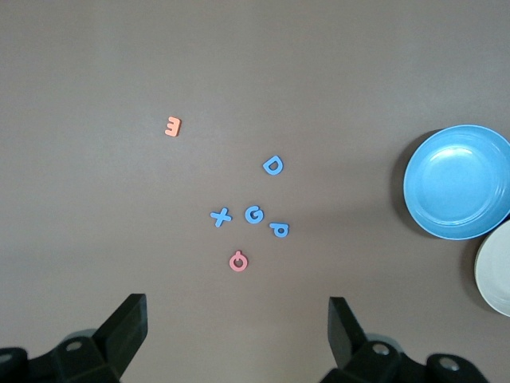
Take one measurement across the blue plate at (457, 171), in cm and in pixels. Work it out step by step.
Physical size: about 19.7 cm
Opposite edges: (456, 126), (456, 239)
Size in pixels = 239 - 126 = 113 px
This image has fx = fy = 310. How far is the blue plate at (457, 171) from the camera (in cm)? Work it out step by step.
Depth = focal length * physical size / size in pixels = 310 * 19.7 / 113 = 54.0 cm
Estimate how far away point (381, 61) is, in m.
0.512
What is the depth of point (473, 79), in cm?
51.6
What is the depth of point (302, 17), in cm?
50.3
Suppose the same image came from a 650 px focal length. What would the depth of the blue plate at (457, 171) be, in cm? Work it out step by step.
Depth = focal length * physical size / size in pixels = 650 * 19.7 / 113 = 113.3 cm
